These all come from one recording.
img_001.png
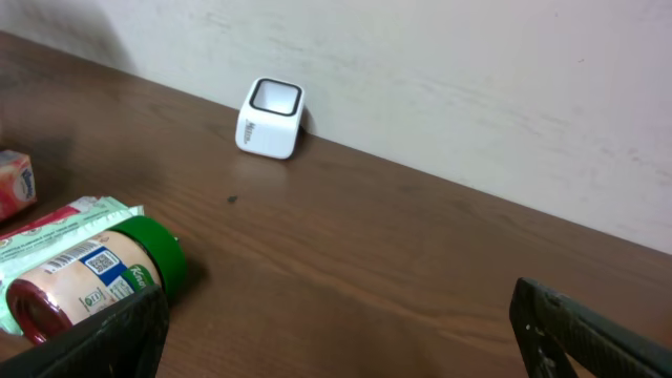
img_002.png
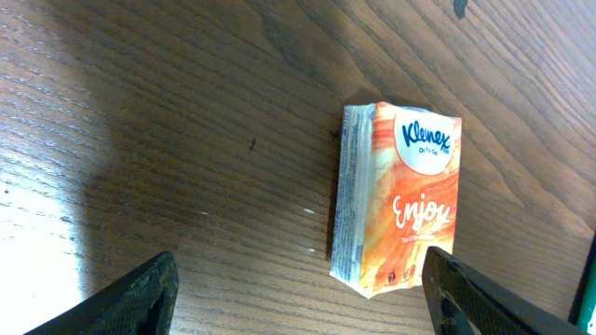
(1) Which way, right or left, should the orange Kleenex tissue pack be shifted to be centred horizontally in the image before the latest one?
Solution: Right
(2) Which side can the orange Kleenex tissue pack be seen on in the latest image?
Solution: Right
